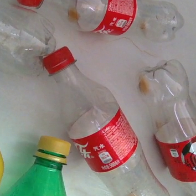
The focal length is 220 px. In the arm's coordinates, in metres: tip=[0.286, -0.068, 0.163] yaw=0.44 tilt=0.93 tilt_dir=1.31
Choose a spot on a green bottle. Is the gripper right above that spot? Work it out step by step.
Green bottle: pixel (40, 187)
Where the gripper would land: (2, 139)
Error right in the image: about 0.019 m
Error up in the image: about -0.037 m
Image right, in the arm's axes = (cos(yaw), sin(yaw)) = (cos(0.44), sin(0.44)) = (0.905, 0.426)
Image up, in the arm's axes = (-sin(yaw), cos(yaw)) = (-0.426, 0.905)
Move = error right * image right + error up * image up = 0.019 * (0.905, 0.426) + (-0.037) * (-0.426, 0.905) = (0.033, -0.025) m
Target = tip + move = (0.286, -0.068) + (0.033, -0.025) = (0.319, -0.093) m
Length of the move = sqrt(0.033^2 + (-0.025)^2) = 0.041 m
Lined up (within 0.02 m)? 0.041 >= 0.02, so no
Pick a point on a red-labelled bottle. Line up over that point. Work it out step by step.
Red-labelled bottle: pixel (103, 137)
Where the gripper would land: (2, 139)
Error right in the image: about 0.075 m
Error up in the image: about 0.001 m
Image right, in the arm's axes = (cos(yaw), sin(yaw)) = (cos(0.44), sin(0.44)) = (0.905, 0.426)
Image up, in the arm's axes = (-sin(yaw), cos(yaw)) = (-0.426, 0.905)
Move = error right * image right + error up * image up = 0.075 * (0.905, 0.426) + 0.001 * (-0.426, 0.905) = (0.067, 0.033) m
Target = tip + move = (0.286, -0.068) + (0.067, 0.033) = (0.353, -0.035) m
Length of the move = sqrt(0.067^2 + 0.033^2) = 0.075 m
Lined up to begin with (within 0.02 m)? 0.075 >= 0.02, so no
